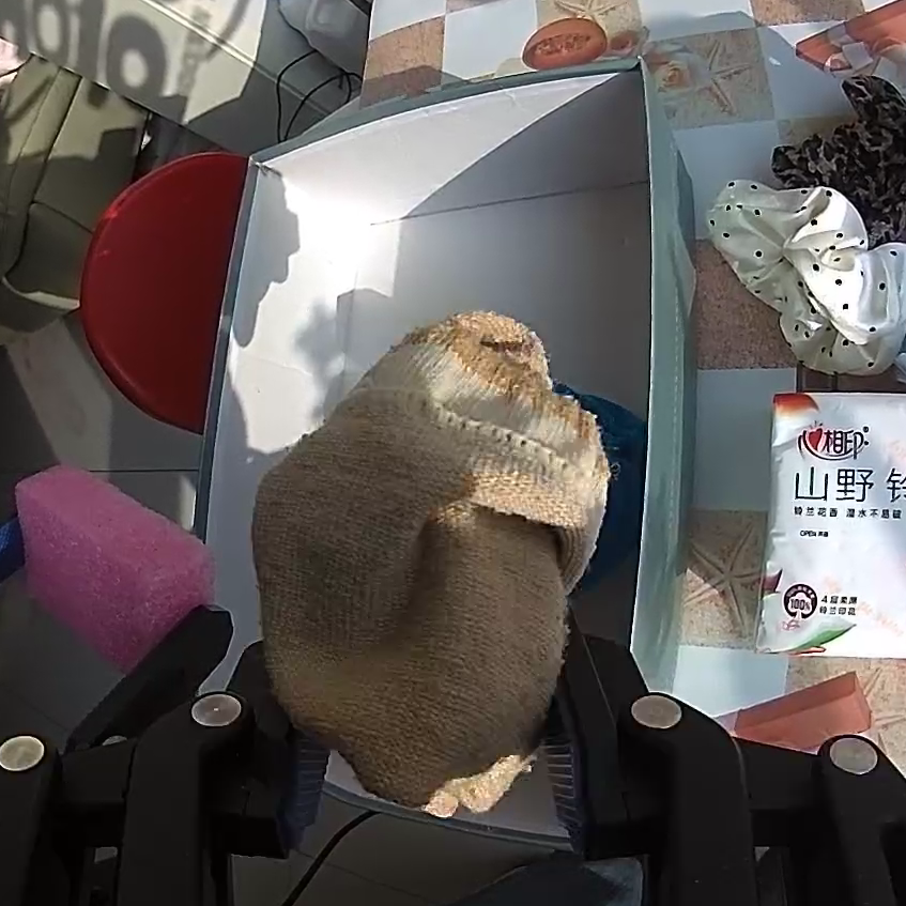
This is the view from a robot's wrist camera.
Q: Depth from the camera, the tan knitted sock as reference: is the leopard scrunchie at x=861, y=169 farther or closer?
A: farther
Q: Is the tan knitted sock too wide to grasp if the fingers open to 0.03 meters?
A: yep
Q: With the white dotted scrunchie at x=811, y=276 as the destination, does the tan knitted sock travel closer to the camera or farther from the camera?
A: farther
Q: Which is it in the photo: is the white dotted scrunchie at x=811, y=276 up or down from the tan knitted sock?
A: up
Q: Down or up in the picture: which way must the tan knitted sock go to end up at the leopard scrunchie at x=861, y=169?
A: up
Q: Direction check: does moving the tan knitted sock to the leopard scrunchie at x=861, y=169 mean going left or right in the image?
A: right
